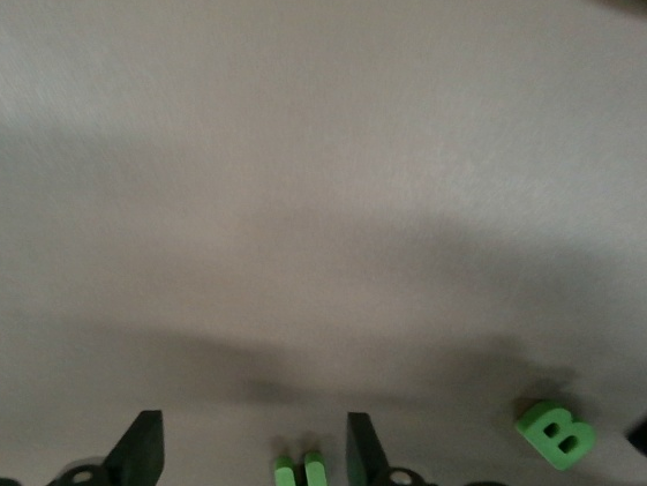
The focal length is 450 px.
1. What's the camera's distance to the small green letter at (563, 440)?
Approximately 21.0 cm.
2. Need the small green letter at (563, 440)'s length.
It's 3.3 cm long.
3. How broad is the small green letter at (563, 440)?
It's about 2.1 cm across.
